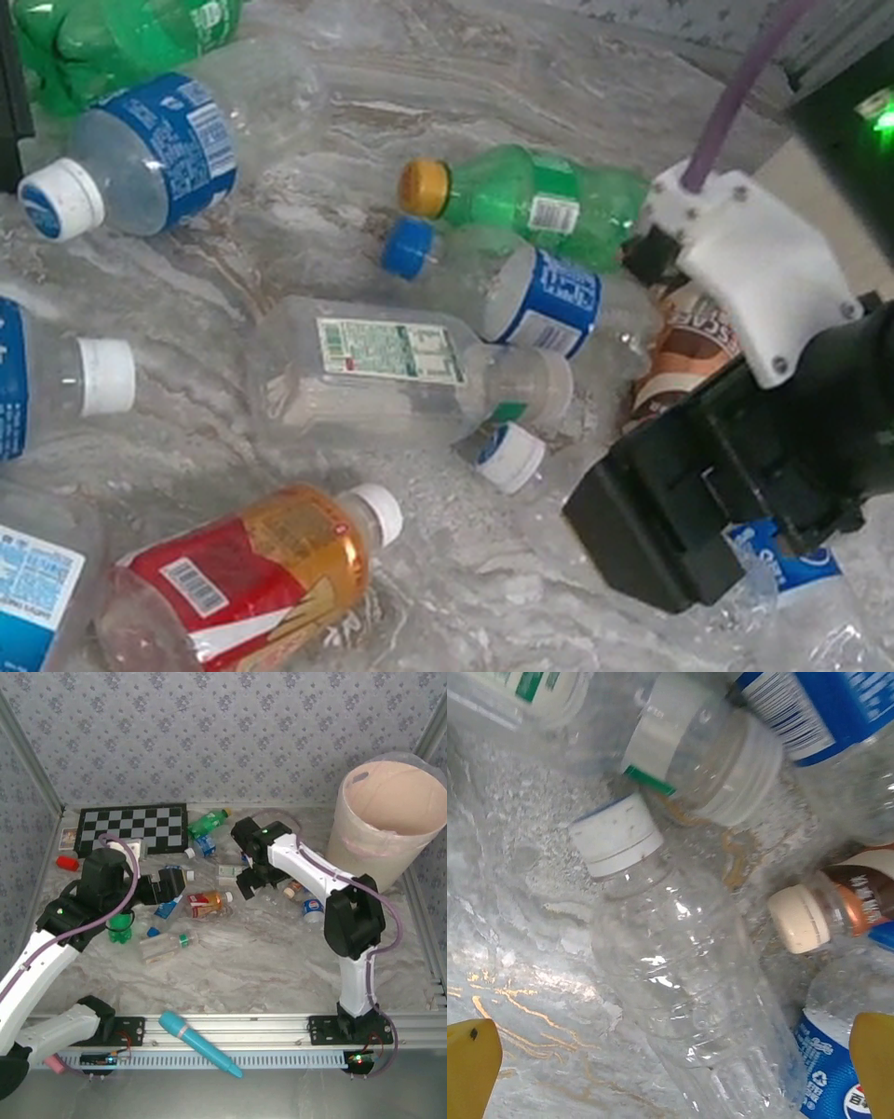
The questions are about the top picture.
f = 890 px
Question: How about the red-labelled bottle at (241, 592), does it exceed 1.4 in across?
Answer: yes

Question: Whats the length of the red-labelled bottle at (241, 592)
Answer: about 5.1 in

Question: If I'm looking through this camera, how far away is the red-labelled bottle at (241, 592)?
Answer: about 12.3 in

